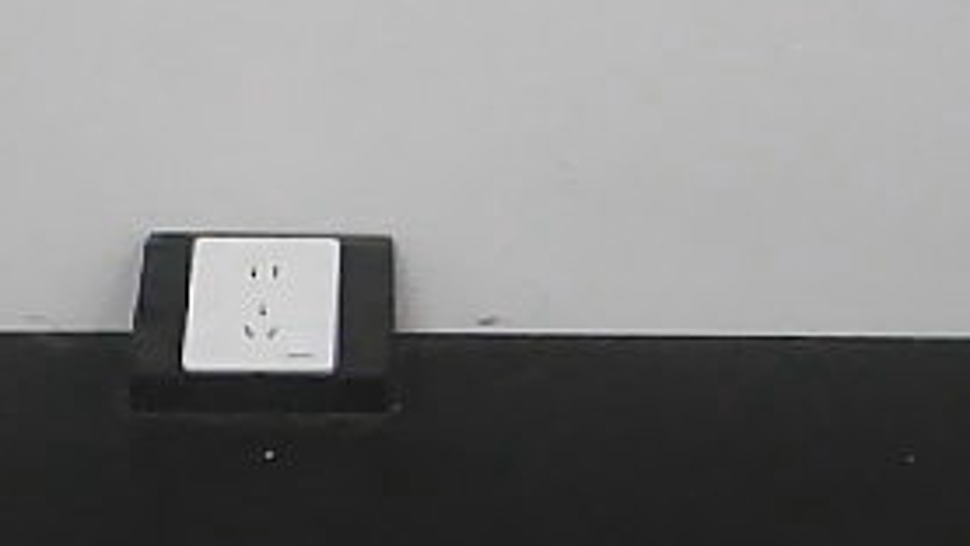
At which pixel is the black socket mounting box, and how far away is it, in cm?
(222, 323), 97.0 cm
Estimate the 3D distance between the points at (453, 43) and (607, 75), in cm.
9.0
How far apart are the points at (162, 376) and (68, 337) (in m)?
0.109
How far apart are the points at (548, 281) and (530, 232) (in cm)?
3.6
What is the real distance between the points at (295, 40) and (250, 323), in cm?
16.2
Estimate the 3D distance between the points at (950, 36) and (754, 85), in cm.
11.2
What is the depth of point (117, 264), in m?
1.036
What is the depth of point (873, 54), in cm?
97.1
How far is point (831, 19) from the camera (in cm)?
96.6
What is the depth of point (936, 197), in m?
1.012
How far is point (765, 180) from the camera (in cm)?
100.7
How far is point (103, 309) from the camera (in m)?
1.045
